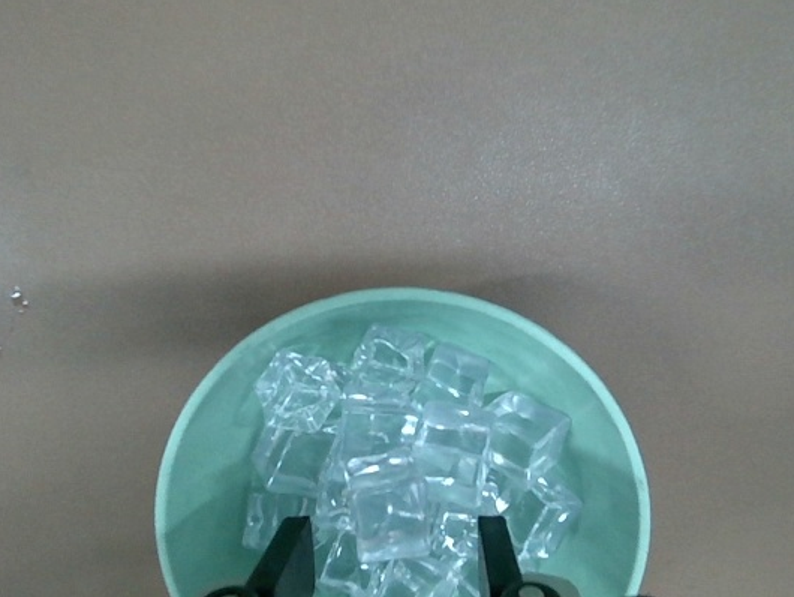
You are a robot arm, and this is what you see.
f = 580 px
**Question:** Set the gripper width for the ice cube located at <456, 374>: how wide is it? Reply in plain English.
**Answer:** The real width of the ice cube located at <456, 374> is roughly 1.9 centimeters.

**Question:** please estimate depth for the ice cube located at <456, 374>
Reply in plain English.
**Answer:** The camera sees the ice cube located at <456, 374> at a depth of 18.1 centimeters.

